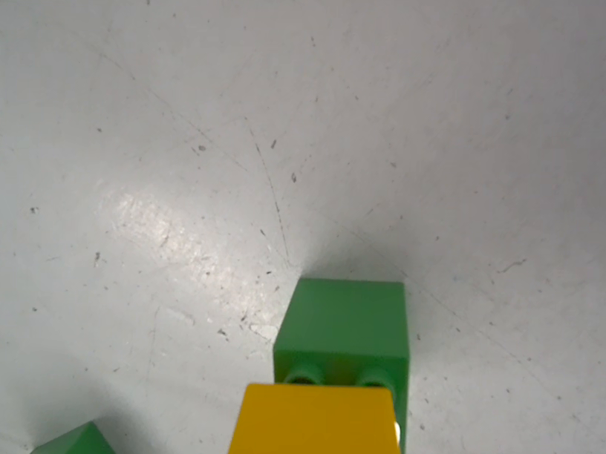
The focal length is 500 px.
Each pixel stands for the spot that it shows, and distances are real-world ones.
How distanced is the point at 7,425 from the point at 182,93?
139 millimetres

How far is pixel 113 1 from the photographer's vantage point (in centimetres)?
13.7

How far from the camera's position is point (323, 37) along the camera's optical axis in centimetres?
13.1

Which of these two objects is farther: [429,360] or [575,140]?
[429,360]

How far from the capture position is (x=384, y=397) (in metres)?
0.104

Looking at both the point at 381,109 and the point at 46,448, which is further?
the point at 46,448

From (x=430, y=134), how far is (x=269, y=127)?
0.144 ft

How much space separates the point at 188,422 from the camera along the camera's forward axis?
0.571ft

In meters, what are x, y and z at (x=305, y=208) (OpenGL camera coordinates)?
(0.001, 0.005, -0.145)

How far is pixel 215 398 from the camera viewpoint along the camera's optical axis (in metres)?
0.169

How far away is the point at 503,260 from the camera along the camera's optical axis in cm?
14.0

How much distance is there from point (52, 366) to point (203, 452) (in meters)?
0.060

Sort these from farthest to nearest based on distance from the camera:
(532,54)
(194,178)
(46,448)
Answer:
(46,448) > (194,178) > (532,54)

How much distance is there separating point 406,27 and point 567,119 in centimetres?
4.6

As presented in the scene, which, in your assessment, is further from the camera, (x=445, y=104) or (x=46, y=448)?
(x=46, y=448)

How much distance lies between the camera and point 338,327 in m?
0.124

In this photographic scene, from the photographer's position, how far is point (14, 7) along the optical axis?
0.465 ft

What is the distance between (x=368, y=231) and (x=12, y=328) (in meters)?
0.128

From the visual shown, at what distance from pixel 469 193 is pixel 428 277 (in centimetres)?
2.5

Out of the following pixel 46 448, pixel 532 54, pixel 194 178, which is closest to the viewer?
pixel 532 54

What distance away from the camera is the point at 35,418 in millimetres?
185

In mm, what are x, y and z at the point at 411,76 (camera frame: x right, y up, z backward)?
(28, 36, -130)

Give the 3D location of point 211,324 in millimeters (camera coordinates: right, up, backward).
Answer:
(-30, -30, -161)
